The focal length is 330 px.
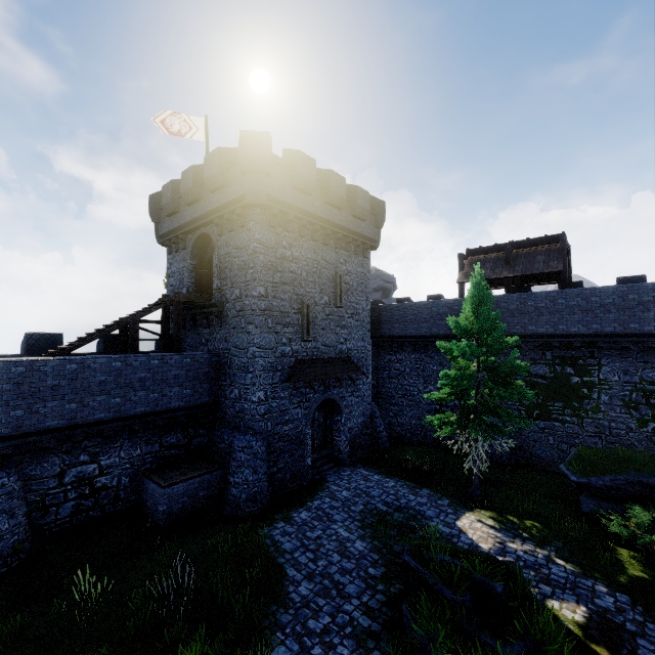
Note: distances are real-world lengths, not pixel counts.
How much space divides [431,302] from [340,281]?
7873 millimetres

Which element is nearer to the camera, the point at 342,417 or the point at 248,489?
the point at 248,489

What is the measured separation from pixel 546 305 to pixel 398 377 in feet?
36.7

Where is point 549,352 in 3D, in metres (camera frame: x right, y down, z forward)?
(13.26, 1.50, 19.59)

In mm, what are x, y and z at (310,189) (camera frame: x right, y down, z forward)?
(-885, -7211, 17156)

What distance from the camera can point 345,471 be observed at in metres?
18.6

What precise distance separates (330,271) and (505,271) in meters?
11.4

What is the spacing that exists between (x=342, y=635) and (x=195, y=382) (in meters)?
11.8

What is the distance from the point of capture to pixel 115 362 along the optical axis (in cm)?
1362

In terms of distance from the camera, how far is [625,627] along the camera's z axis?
8164 mm

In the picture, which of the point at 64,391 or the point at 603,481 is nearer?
the point at 64,391

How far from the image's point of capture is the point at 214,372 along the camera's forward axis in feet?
55.8

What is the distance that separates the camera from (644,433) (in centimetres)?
1684

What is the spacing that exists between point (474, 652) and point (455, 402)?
17631 millimetres

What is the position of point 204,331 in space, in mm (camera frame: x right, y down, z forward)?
(-6913, 201, 18359)

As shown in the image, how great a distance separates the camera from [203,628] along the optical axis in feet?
26.7

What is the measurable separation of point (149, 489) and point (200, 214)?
44.8ft

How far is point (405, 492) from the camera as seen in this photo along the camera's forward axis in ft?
51.2

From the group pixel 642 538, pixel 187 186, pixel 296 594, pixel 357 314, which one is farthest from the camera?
pixel 357 314

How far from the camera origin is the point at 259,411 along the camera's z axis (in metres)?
15.4

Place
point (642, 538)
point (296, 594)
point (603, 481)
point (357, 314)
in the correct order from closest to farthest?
point (296, 594), point (642, 538), point (603, 481), point (357, 314)

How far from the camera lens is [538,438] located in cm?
1981

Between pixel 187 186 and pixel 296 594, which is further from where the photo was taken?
pixel 187 186
